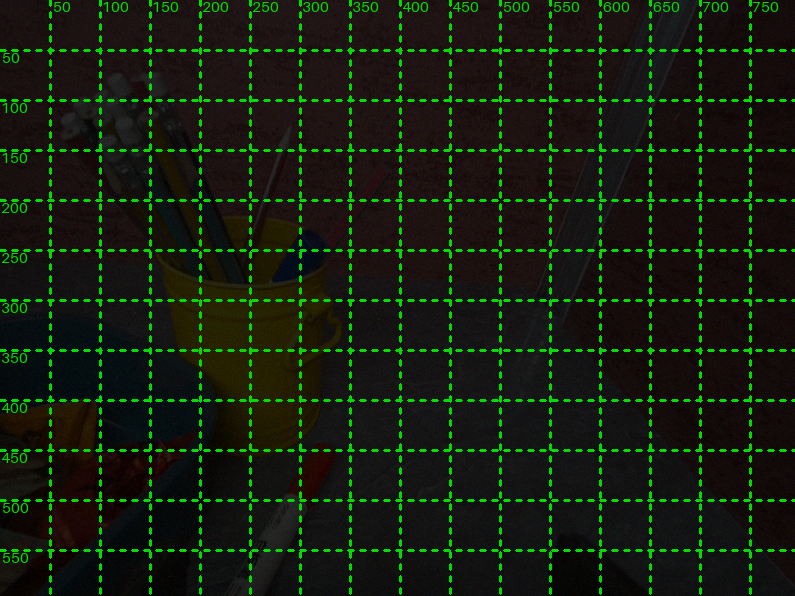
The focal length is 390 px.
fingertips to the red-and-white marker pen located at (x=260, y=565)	4.4in
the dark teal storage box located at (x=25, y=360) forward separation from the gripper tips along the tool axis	5.5in
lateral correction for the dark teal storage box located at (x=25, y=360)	Left
